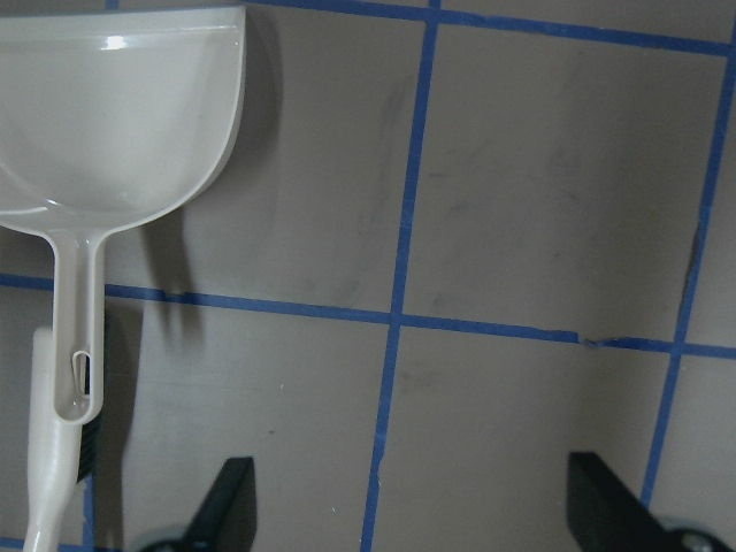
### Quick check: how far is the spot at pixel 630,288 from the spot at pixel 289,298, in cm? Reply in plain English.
distance from the spot at pixel 630,288 to the spot at pixel 289,298 is roughly 27.8 centimetres

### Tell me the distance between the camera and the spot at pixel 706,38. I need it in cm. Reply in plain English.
The picture puts the spot at pixel 706,38 at a depth of 40.8 centimetres.

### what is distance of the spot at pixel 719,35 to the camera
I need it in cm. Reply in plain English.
The picture puts the spot at pixel 719,35 at a depth of 40.7 centimetres.

